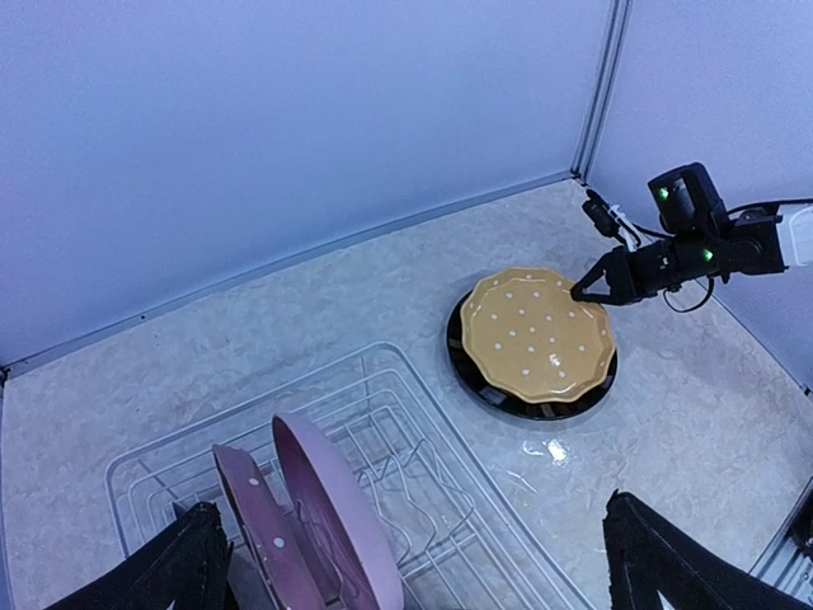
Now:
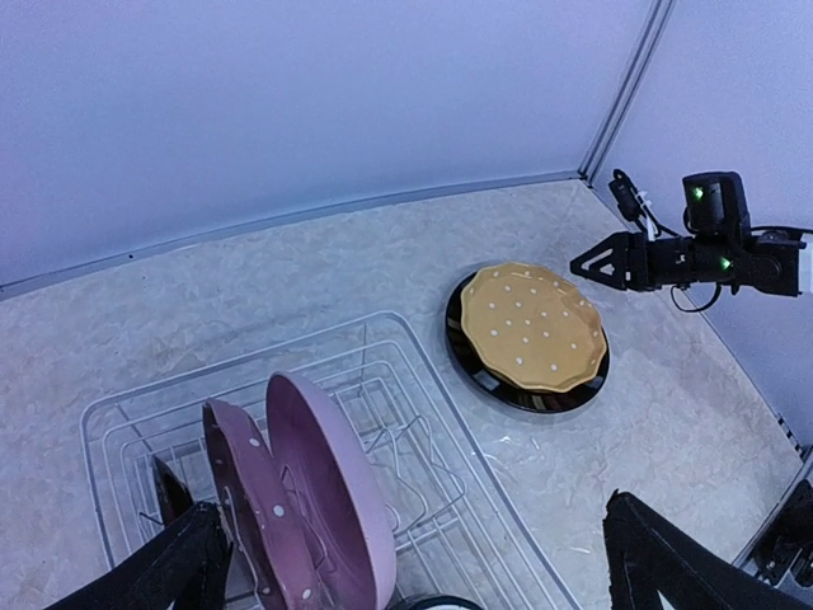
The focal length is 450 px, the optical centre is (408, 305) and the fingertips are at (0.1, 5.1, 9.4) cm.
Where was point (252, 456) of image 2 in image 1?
[251, 495]
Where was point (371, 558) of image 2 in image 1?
[370, 581]
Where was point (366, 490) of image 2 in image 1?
[360, 518]
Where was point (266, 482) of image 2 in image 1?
[266, 517]
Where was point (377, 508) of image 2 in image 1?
[374, 534]
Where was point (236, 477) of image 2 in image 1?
[240, 515]
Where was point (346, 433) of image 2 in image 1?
[338, 466]
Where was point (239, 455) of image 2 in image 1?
[239, 495]
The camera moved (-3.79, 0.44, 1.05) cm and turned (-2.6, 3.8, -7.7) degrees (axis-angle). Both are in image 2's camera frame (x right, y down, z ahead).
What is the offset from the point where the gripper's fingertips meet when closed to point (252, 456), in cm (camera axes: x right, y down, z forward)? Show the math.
Same point in image 1: (251, 495)
Lens distortion: too large to triangulate
Depth ~ 23.6 cm
Right of the camera ~ -8.9 cm
Down from the camera ~ 8.6 cm
From the fingertips = (right, down, depth) - fingertips = (-8.9, 8.6, 23.6) - (0.1, 5.1, 9.4) = (-9.0, 3.5, 14.2) cm
If I closed now, would that point be between the fingertips? no
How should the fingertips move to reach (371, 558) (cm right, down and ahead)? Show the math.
Same point in image 1: (370, 581)
Lens distortion: too large to triangulate
Depth ~ 22.7 cm
Right of the camera ~ -2.1 cm
Down from the camera ~ 14.3 cm
From the fingertips = (right, down, depth) - fingertips = (-2.1, 14.3, 22.7) - (0.1, 5.1, 9.4) = (-2.2, 9.2, 13.3) cm
If I closed now, would that point be between the fingertips? no
